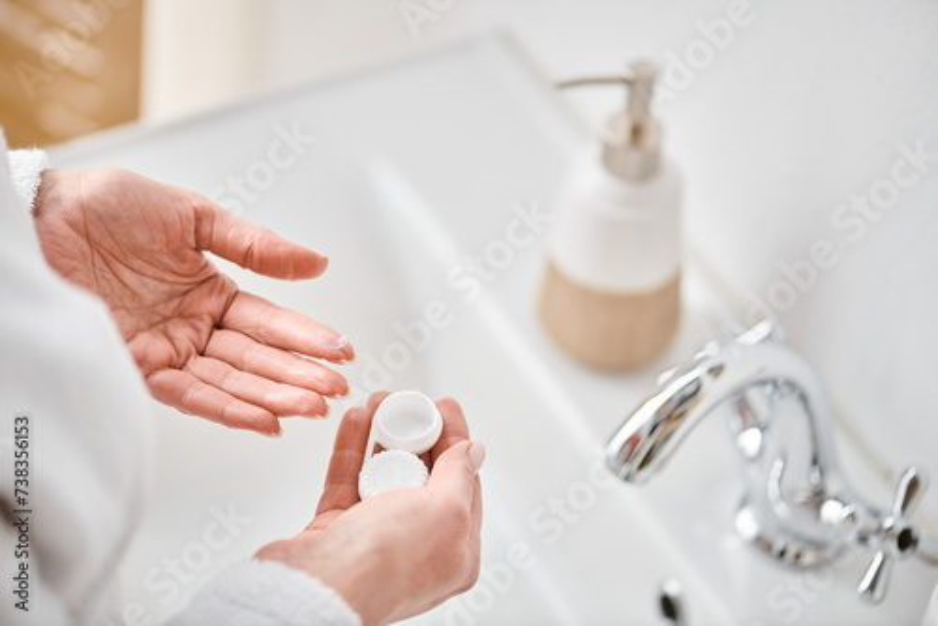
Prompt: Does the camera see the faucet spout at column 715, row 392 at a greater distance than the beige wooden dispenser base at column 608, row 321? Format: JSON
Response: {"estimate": false}

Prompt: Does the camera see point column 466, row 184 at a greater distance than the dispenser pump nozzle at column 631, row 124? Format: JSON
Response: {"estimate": true}

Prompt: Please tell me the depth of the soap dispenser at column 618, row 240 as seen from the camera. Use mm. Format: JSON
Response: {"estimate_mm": 810}

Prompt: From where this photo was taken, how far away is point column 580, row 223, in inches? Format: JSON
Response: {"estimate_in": 32.2}

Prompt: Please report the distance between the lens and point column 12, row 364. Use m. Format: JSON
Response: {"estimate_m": 0.551}

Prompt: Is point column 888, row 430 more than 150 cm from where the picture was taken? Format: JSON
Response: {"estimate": false}

